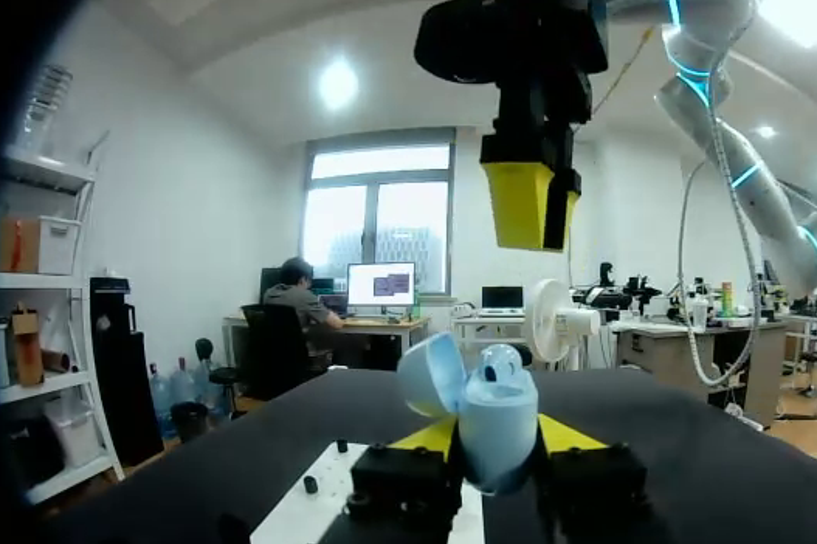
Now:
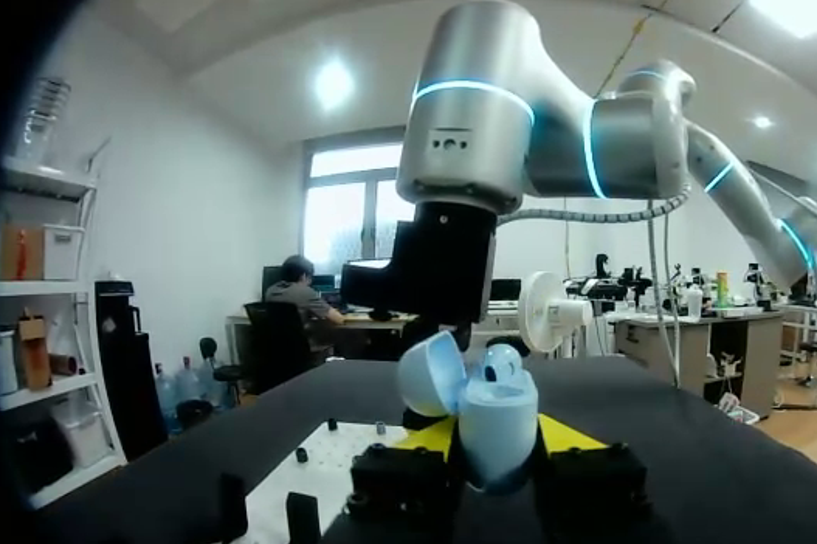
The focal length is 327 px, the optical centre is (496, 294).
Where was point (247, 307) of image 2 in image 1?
[244, 309]
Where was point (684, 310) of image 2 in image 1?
[689, 320]
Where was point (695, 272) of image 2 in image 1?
[698, 281]
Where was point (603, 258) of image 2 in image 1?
[608, 266]
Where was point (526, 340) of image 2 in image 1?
[532, 348]
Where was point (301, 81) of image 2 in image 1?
[305, 80]
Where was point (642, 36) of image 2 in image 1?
[650, 43]
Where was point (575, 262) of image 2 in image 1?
[578, 270]
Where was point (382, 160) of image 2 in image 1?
[385, 163]
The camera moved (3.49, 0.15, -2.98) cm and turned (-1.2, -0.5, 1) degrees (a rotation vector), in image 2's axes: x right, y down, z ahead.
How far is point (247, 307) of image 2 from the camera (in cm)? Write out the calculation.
Same point in image 1: (244, 309)
Lens distortion: too large to triangulate
Estimated depth ≈ 149.1 cm
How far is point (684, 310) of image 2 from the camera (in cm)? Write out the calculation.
Same point in image 1: (689, 320)
Lens distortion: too large to triangulate
Estimated depth ≈ 161.2 cm
